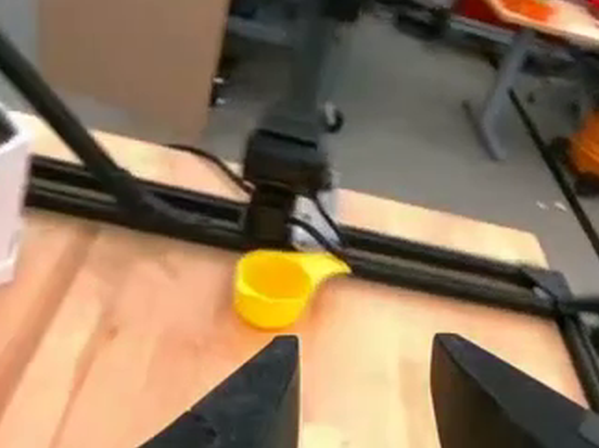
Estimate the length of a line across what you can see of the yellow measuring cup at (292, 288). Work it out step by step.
True size ≈ 7.3 cm
Edge pixels: (292, 252), (292, 323)
Apparent size = 323 - 252 = 71 px
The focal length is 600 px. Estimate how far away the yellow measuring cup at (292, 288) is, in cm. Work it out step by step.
Distance = focal length * true size / apparent size = 600 * 7.3 / 71 = 61.7 cm
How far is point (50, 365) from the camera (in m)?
0.494
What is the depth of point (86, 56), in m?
2.410
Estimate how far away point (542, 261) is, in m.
0.797
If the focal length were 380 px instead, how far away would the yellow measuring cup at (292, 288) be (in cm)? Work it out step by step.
Distance = focal length * true size / apparent size = 380 * 7.3 / 71 = 39.1 cm
